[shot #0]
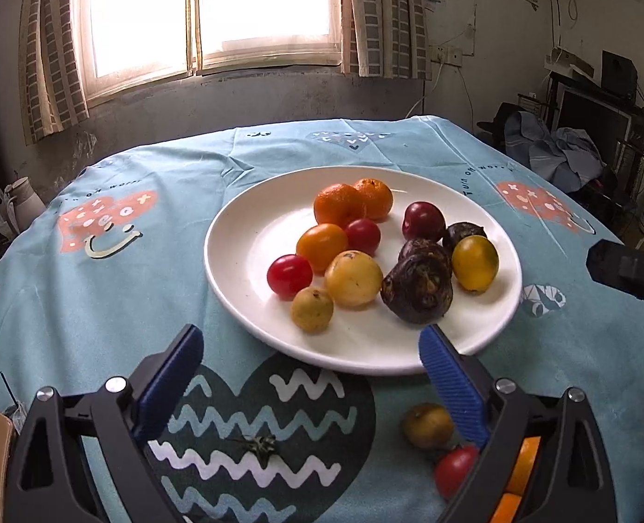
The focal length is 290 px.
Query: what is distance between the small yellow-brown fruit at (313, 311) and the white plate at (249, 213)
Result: 133 millimeters
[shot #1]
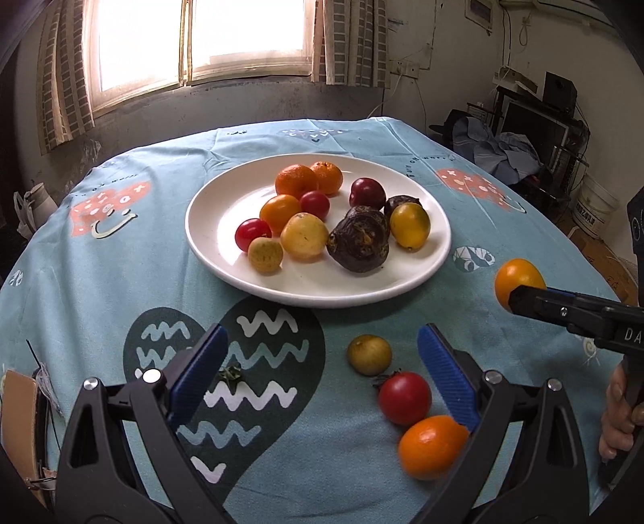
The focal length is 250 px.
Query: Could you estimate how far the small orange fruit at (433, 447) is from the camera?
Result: 81 millimeters
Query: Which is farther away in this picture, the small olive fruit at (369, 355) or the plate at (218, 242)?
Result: the plate
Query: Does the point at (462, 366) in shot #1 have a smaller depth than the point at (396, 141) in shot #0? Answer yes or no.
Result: yes
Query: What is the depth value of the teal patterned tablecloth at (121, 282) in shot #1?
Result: 173 millimeters
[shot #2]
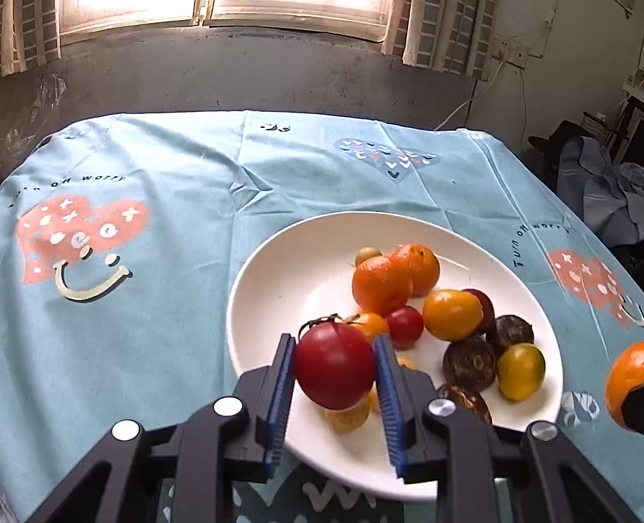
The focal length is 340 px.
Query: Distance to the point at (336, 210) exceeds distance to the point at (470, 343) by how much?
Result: 146 millimeters
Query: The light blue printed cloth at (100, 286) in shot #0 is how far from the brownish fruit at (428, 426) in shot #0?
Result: 268 millimeters
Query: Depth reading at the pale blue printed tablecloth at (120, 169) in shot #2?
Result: 375 millimeters
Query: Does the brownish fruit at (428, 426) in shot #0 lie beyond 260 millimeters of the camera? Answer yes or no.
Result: no
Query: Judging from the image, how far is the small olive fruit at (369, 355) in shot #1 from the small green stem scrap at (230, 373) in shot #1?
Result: 86 millimeters
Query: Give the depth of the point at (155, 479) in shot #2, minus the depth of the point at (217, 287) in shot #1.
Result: -119 millimeters
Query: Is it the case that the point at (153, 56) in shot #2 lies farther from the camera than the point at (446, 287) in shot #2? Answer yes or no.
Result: yes
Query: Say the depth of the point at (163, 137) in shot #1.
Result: 840 millimeters
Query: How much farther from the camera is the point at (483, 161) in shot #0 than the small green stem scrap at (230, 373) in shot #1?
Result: 277 millimeters
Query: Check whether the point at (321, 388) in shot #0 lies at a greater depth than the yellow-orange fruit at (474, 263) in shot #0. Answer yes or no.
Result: no
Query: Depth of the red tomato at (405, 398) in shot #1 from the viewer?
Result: 108 millimeters
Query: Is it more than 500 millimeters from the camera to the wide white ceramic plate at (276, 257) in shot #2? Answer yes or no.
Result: no
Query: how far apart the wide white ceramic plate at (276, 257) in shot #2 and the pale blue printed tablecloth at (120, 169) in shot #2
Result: 272 millimeters
